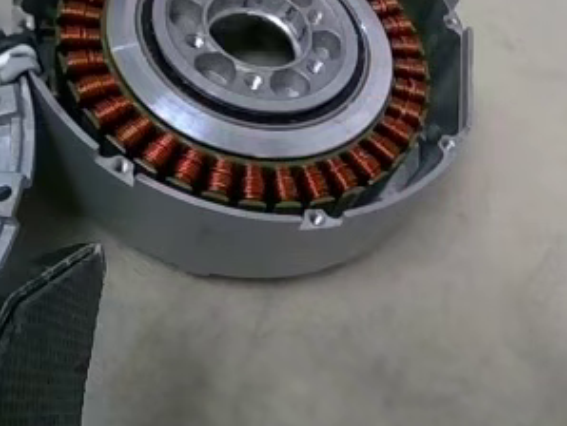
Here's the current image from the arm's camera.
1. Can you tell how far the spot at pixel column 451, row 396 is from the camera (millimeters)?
144 mm
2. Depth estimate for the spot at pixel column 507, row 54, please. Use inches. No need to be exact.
8 in
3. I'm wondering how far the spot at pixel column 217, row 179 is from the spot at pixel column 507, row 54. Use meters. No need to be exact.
0.10 m
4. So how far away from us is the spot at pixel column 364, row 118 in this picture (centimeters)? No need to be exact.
14 cm
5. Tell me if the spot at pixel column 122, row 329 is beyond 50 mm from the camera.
yes
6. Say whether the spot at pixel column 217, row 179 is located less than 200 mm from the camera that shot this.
yes
